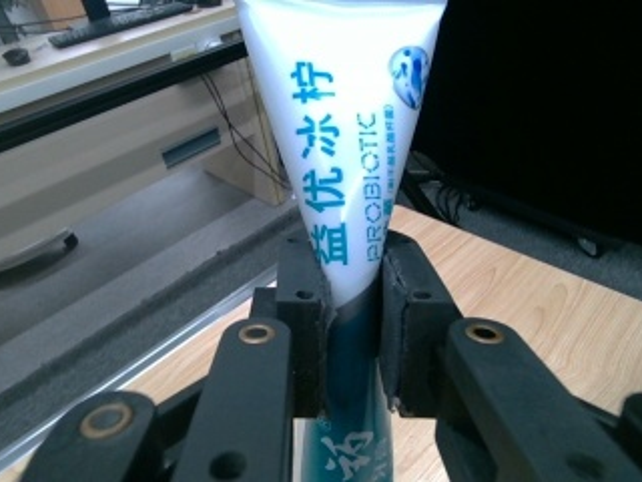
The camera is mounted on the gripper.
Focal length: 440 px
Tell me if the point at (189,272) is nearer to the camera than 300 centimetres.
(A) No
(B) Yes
(B) Yes
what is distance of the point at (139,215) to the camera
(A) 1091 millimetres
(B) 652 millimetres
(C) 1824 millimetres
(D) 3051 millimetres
(C) 1824 millimetres
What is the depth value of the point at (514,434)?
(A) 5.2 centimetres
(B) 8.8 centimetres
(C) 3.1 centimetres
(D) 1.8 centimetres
(A) 5.2 centimetres
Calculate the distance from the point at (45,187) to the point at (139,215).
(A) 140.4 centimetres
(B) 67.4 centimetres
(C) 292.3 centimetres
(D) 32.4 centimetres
(B) 67.4 centimetres
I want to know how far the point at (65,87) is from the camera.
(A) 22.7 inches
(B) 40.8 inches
(B) 40.8 inches
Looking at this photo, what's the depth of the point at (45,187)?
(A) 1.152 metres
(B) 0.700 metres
(A) 1.152 metres
